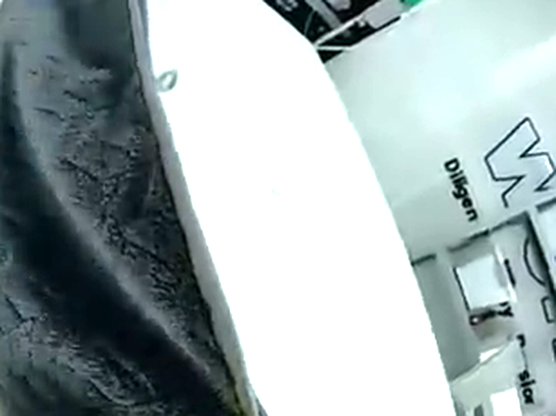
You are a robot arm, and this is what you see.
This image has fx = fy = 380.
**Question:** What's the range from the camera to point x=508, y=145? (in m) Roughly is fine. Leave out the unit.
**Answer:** 2.2

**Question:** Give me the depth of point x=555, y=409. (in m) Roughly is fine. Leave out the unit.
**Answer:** 1.7

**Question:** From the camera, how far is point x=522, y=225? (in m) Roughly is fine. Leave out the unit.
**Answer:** 2.1

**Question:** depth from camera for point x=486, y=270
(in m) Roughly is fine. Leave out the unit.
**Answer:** 1.8

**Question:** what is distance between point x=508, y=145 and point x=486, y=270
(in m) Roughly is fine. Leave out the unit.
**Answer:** 0.9

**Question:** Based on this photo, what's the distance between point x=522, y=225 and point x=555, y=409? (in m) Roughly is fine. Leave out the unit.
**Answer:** 1.2

